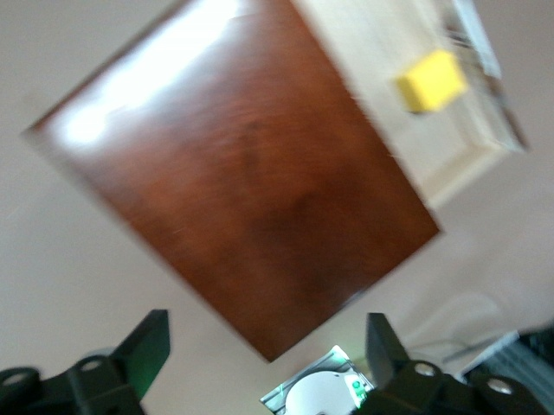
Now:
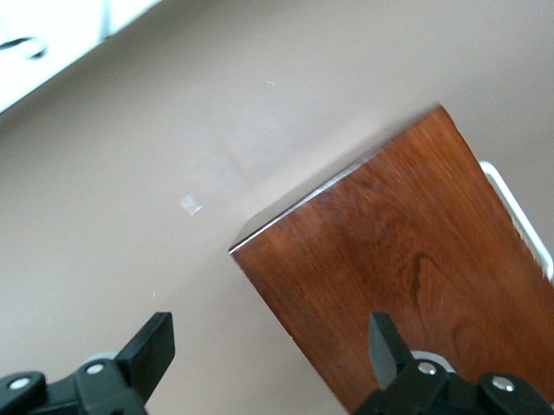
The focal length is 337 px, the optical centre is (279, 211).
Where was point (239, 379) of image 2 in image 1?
[126, 295]
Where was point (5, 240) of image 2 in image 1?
out of view
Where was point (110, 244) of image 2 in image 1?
out of view
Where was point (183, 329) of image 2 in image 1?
[54, 252]
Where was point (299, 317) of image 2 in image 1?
[120, 207]
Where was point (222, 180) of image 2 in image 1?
[60, 79]
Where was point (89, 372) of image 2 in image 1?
on the gripper
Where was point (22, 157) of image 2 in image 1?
out of view
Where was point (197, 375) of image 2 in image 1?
[80, 297]
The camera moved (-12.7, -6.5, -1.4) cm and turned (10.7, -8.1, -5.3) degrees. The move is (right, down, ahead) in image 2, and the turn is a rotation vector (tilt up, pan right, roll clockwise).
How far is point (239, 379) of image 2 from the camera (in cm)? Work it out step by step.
Same point in image 1: (126, 295)
Lens distortion: small
With the camera's turn undone = (126, 295) rotated by (-10.7, 8.1, 5.3) degrees = (163, 346)
Shift in x = 163 - 239 = -76 px
Pixels from centre = 163 - 279 = -116 px
Depth = (focal length × move right - pixels from centre × move ahead) / shift = (337 × (-12.7) - (-116) × (-1.4)) / (-76) = (-4279.9 - 162.4) / (-76) = -4442.3 / (-76) = 58.5 cm
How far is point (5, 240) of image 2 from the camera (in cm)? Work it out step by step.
Same point in image 1: out of view, so can't triangulate
Depth ≈ 55.1 cm
